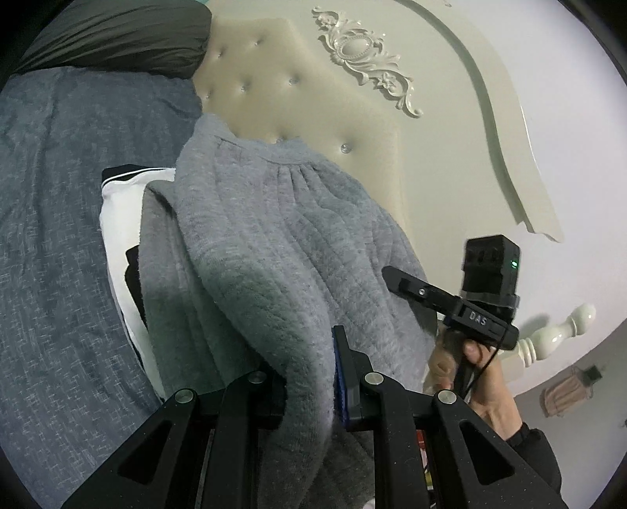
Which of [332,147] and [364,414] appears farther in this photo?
[332,147]

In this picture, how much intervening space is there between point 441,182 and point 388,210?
0.10 m

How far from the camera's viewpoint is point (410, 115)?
0.33 meters

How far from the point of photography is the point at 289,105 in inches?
15.82

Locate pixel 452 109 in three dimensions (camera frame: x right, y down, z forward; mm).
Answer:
(234, -263, 292)

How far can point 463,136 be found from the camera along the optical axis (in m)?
0.30

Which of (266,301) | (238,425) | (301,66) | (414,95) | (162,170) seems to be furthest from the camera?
(301,66)

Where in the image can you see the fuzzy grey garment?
[274, 235]

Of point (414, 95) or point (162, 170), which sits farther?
point (414, 95)

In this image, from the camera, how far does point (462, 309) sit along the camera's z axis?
0.535 ft

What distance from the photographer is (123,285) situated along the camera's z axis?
174mm

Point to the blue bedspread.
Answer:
[51,235]

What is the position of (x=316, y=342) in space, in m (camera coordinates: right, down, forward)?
(0.001, 0.028, 0.084)

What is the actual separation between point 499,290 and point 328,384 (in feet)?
0.68

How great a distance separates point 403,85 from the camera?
0.32 m

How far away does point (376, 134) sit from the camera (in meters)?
0.36

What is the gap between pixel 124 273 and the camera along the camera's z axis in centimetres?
17.8

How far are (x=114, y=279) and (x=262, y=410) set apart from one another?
21.1 cm

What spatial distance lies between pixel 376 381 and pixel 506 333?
0.635 feet
